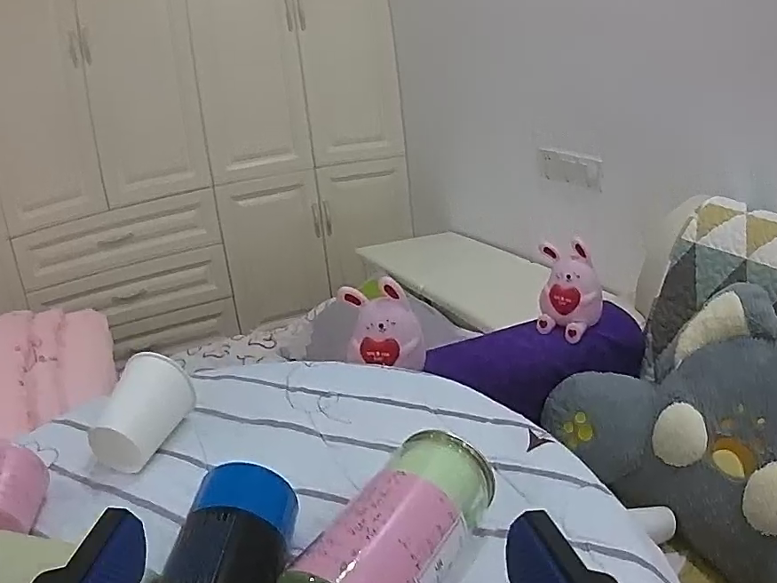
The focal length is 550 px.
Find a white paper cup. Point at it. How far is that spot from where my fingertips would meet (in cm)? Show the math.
Where the fingertips would meet: pixel (328, 525), depth ~ 12.9 cm
White paper cup: pixel (154, 393), depth ~ 43.7 cm
Ahead = object depth - fingertip depth = 43.7 - 12.9 = 30.8 cm
Right of the fingertips ~ -14.1 cm
Down from the fingertips ~ -2.1 cm
Total distance = sqrt(ahead**2 + right**2 + down**2) = sqrt(30.8**2 + (-14.1)**2 + (-2.1)**2) = 33.9 cm
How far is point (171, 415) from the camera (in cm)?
44.8
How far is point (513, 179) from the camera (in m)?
1.50
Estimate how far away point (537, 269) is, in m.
1.47
